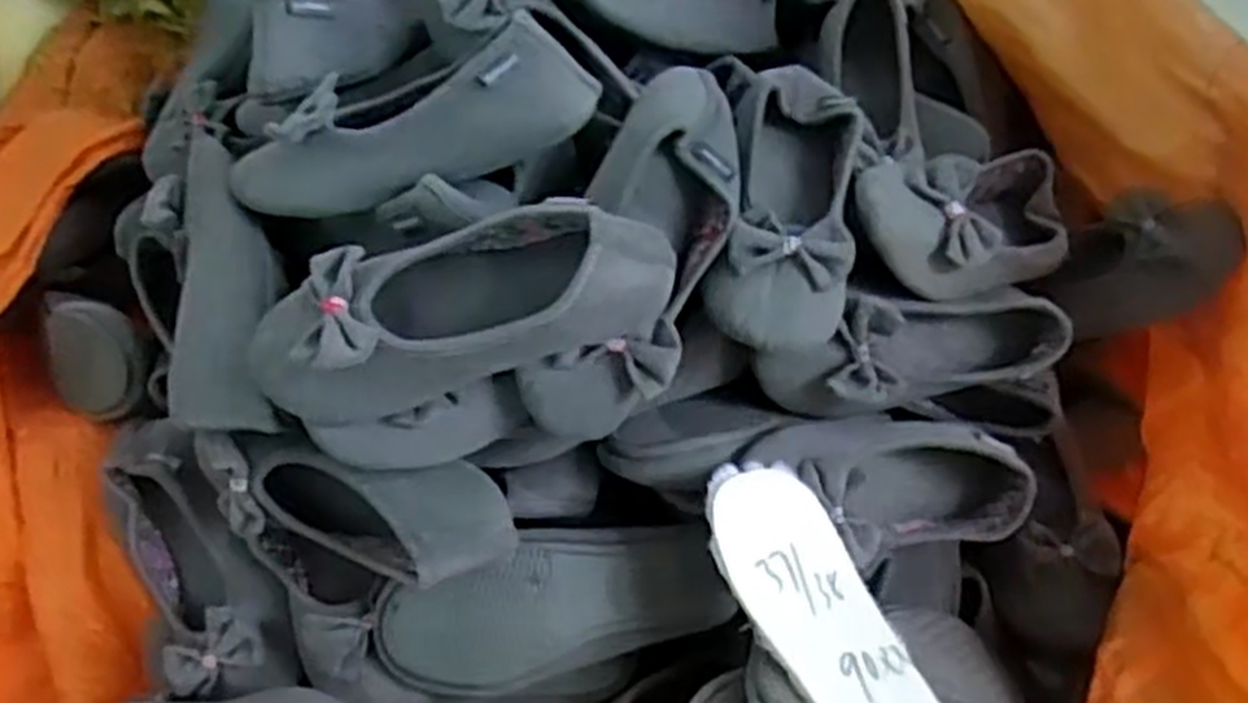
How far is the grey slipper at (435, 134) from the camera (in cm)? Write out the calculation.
Opposite edges: (233, 194), (588, 72)
Real span across the line of sight ≈ 23.1 cm
Span in the image = √((588 − 233)² + (194 − 72)²) = 375 px
Focal length ≈ 1020 px
Distance from the camera = focal length × real span ÷ span in the image = 1020 × 23.1 ÷ 375 = 62.8 cm
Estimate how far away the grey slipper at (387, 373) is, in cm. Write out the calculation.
Opposite edges: (250, 365), (675, 253)
Real span across the line of sight ≈ 24.5 cm
Span in the image = √((675 − 250)² + (365 − 253)²) = 440 px
Distance from the camera = focal length × real span ÷ span in the image = 1020 × 24.5 ÷ 440 = 56.8 cm
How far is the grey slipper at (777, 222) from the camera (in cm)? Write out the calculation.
Opposite edges: (790, 65), (776, 350)
Real span across the line of sight ≈ 18.8 cm
Span in the image = √((790 − 776)² + (350 − 65)²) = 285 px
Distance from the camera = focal length × real span ÷ span in the image = 1020 × 18.8 ÷ 285 = 67.3 cm
